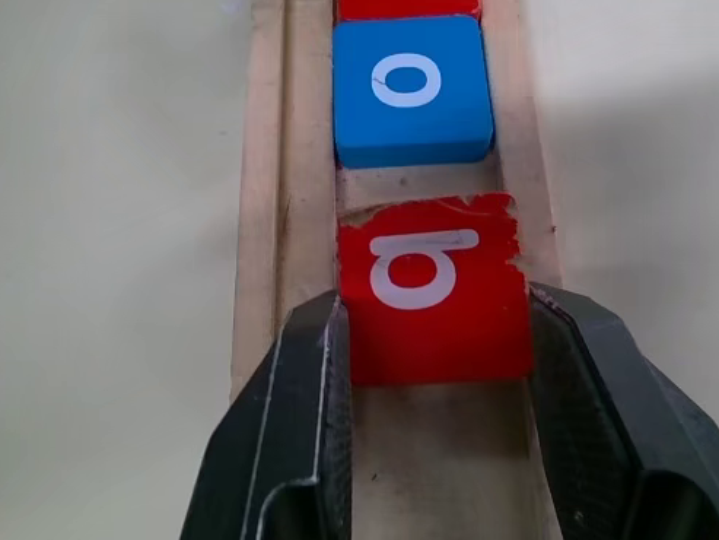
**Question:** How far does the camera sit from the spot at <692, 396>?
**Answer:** 10.1 cm

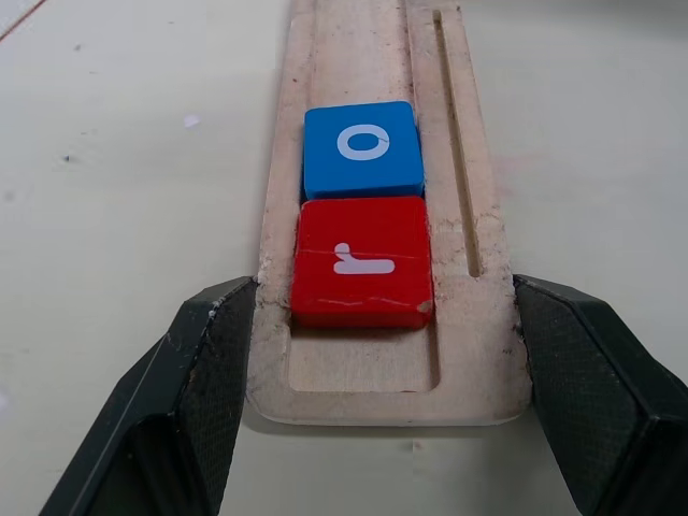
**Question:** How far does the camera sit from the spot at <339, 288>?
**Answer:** 9.3 cm

